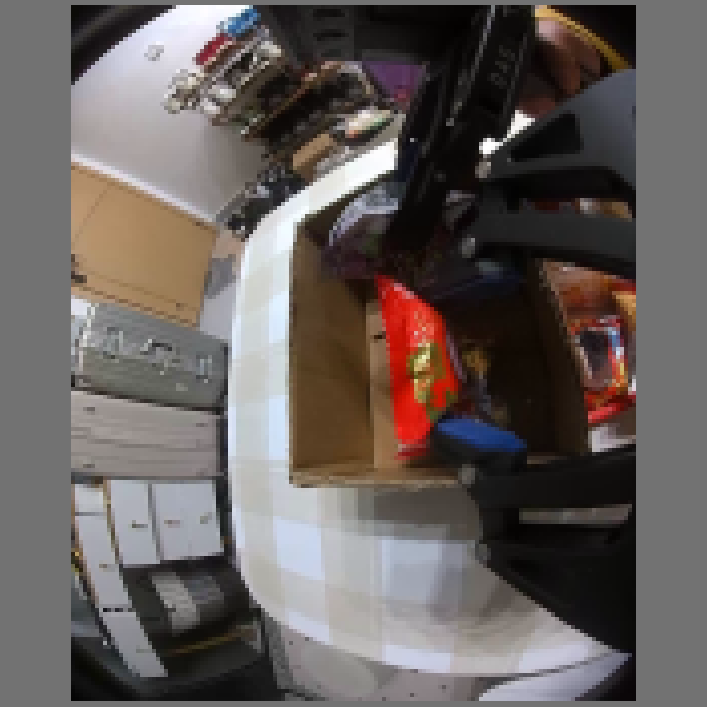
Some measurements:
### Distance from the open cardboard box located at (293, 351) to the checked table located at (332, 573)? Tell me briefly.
Approximately 27.2 cm.

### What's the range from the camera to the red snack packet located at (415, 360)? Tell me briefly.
The depth is 9.8 cm.

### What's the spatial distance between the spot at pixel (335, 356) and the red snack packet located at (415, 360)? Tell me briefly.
Estimated: 14.0 cm.

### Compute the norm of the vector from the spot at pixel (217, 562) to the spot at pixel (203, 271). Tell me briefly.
Around 212.7 cm, point to point.

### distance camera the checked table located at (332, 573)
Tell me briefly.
About 24.9 cm.

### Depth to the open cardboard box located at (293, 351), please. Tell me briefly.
Estimated at 19.5 cm.

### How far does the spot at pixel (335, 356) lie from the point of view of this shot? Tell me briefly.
Estimated at 23.2 cm.

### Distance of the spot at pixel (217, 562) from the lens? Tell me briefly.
Estimated at 102.6 cm.

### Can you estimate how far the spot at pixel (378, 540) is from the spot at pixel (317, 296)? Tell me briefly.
My estimate is 24.9 cm.

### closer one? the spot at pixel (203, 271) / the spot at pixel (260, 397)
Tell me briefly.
I'd say the spot at pixel (260, 397).

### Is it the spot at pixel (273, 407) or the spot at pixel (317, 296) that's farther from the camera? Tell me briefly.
The spot at pixel (273, 407).

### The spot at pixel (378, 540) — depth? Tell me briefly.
Its depth is about 23.4 cm.

